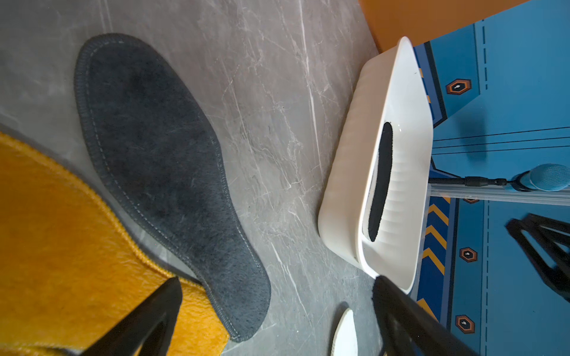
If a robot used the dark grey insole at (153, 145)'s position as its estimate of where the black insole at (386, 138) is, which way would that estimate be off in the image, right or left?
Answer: Left.
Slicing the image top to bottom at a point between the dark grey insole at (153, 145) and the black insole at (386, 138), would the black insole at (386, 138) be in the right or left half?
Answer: Right.
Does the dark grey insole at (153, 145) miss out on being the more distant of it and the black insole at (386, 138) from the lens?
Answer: Yes.
